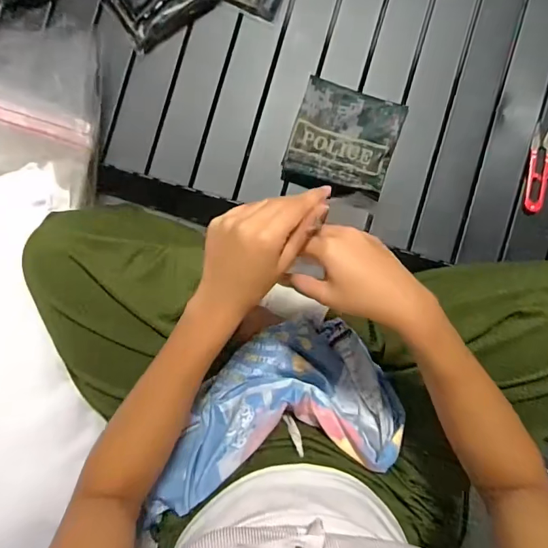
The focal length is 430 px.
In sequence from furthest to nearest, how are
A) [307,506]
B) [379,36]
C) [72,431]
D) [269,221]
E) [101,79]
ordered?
[379,36] → [101,79] → [72,431] → [307,506] → [269,221]

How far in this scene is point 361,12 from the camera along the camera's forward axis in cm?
56.7

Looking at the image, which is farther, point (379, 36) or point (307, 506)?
point (379, 36)

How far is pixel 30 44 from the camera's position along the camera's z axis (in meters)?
0.526

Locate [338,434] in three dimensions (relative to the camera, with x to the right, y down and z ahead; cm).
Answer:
(7.1, 17.8, 48.3)

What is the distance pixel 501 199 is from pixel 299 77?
30.4cm

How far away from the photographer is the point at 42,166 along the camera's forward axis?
553mm

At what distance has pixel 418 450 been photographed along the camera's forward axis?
62.7 cm

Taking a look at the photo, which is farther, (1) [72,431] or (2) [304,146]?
(2) [304,146]

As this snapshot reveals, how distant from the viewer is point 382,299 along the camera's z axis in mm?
344

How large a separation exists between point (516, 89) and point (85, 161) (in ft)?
1.838

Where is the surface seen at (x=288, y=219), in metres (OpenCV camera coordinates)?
(0.011, -0.043, 0.341)

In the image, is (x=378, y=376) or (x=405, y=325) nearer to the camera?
(x=405, y=325)

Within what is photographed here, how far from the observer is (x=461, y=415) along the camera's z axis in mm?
370

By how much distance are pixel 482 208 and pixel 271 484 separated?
0.419 meters

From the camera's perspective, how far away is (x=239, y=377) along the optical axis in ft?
1.600

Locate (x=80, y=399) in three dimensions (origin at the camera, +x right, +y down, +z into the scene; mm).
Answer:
(-214, 138, 480)

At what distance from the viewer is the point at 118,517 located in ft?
1.153

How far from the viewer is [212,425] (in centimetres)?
45.7

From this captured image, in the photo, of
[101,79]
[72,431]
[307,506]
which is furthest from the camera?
[101,79]

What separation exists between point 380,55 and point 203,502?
0.575 m

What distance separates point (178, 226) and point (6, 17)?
1.135 feet

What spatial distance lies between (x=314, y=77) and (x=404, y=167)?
0.530ft
